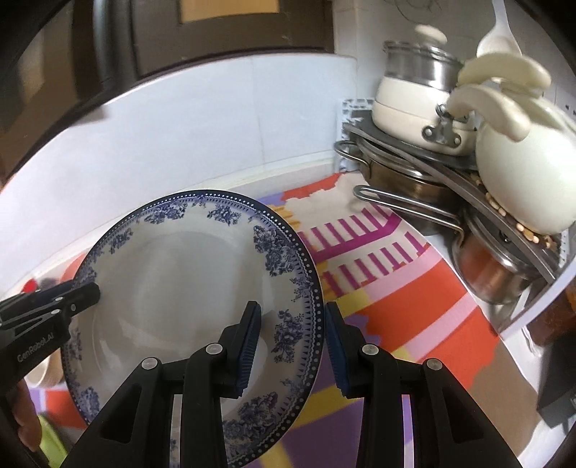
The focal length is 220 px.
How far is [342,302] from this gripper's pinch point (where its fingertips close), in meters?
0.121

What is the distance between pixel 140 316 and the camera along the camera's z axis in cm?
12.2

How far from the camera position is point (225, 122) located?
272 millimetres

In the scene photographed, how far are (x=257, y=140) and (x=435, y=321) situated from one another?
0.347m

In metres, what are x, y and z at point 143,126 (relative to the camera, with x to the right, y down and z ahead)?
(-0.201, -0.164, 0.218)

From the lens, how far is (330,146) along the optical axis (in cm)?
36.9

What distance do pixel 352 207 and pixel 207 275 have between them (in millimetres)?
270

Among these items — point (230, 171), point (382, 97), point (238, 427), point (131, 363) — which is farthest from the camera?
point (230, 171)

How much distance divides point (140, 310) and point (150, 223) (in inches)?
3.02

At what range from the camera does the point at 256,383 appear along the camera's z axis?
0.302 feet

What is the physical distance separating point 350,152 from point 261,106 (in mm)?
155

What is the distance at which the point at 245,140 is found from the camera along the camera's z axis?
0.303m

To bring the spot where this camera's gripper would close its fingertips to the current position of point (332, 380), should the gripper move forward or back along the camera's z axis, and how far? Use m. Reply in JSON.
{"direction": "forward", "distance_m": 0.047}

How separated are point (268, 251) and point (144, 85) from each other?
0.279 meters

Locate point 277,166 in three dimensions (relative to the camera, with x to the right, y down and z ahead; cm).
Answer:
(-2.4, -13.7, 35.6)

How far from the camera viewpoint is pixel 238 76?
23.0 centimetres

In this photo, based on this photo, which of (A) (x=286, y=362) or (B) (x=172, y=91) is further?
(B) (x=172, y=91)

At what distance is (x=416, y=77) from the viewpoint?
0.181 metres

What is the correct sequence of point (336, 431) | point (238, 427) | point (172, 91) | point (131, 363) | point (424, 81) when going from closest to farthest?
point (238, 427) → point (131, 363) → point (336, 431) → point (424, 81) → point (172, 91)

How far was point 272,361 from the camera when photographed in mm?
98

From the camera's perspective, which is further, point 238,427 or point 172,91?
point 172,91

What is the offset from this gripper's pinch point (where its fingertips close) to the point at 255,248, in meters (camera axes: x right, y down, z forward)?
(-0.024, -0.036, 0.013)

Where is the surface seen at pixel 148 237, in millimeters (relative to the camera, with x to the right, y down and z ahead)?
(-118, -9, 155)

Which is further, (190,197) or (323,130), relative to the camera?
(323,130)

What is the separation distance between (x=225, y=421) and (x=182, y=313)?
0.072 m

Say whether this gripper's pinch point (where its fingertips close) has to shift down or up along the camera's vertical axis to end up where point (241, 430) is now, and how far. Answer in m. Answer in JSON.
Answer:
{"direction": "down", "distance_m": 0.047}

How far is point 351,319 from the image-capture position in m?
0.219
